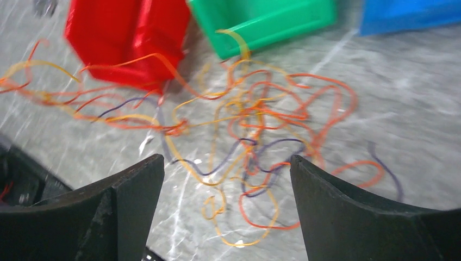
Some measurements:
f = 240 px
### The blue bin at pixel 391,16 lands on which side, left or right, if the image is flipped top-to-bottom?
Right

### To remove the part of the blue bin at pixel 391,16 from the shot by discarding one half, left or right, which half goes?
Right

